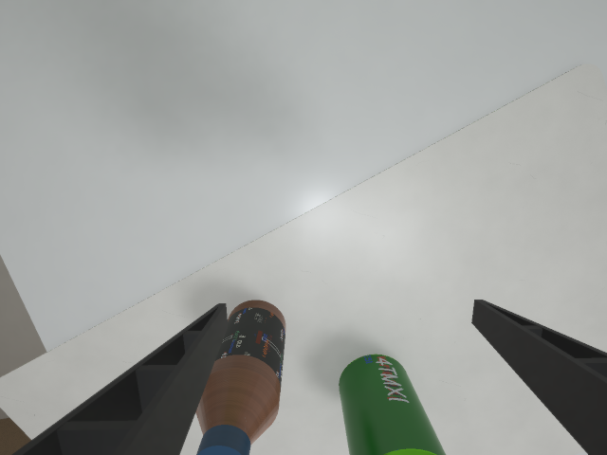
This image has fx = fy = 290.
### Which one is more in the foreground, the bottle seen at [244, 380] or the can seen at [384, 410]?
Going with the bottle.

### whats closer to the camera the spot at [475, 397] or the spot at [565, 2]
It looks like the spot at [565, 2] is nearer.

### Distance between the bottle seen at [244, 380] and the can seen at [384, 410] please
Best guess: 0.123 m.

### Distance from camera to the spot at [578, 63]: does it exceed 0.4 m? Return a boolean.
False

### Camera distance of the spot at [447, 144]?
Maybe 0.259 m.

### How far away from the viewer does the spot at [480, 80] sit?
Maybe 0.248 m.

